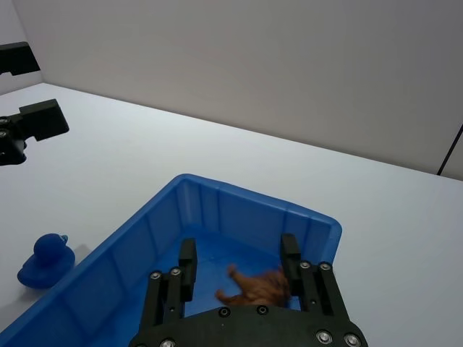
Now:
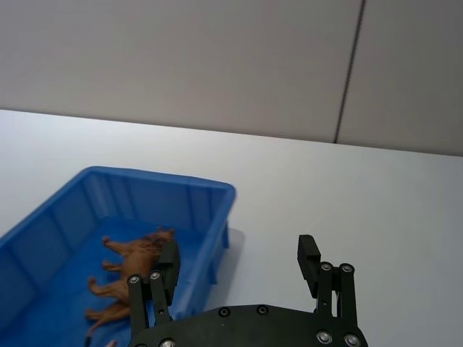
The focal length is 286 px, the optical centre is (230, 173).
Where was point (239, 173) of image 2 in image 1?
[328, 195]
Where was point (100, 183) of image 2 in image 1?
[191, 192]
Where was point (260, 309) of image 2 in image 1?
on the gripper
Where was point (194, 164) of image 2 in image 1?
[279, 178]
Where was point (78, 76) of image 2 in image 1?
[169, 71]
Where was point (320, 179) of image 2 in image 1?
[424, 218]
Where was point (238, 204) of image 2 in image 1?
hidden
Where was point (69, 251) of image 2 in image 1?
[155, 256]
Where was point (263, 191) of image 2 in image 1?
[355, 222]
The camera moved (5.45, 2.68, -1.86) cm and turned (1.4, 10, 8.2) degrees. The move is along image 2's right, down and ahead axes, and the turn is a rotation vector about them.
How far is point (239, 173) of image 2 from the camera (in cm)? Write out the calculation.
Same point in image 1: (328, 195)
Lens distortion: small
Without the rotation = (328, 195) rotated by (-1.4, -10, -8.2) degrees = (278, 191)
Parallax in x = 278 - 239 = 39 px
Pixels from centre = 278 - 230 = 48 px
Depth = (focal length * move right - pixels from centre * move ahead) / parallax = (286 * 5.45 - 48 * (-1.86)) / 39 = (1558.7 - (-89.28)) / 39 = 1647.98 / 39 = 42.3 cm
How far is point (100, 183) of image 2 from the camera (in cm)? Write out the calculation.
Same point in image 1: (191, 192)
Lens distortion: small
Without the rotation = (191, 192) rotated by (-1.4, -10, -8.2) degrees = (142, 209)
Parallax in x = 142 - 100 = 42 px
Pixels from centre = 142 - 230 = -88 px
Depth = (focal length * move right - pixels from centre * move ahead) / parallax = (286 * 5.45 - (-88) * (-1.86)) / 42 = (1558.7 - 163.68) / 42 = 1395.02 / 42 = 33.2 cm
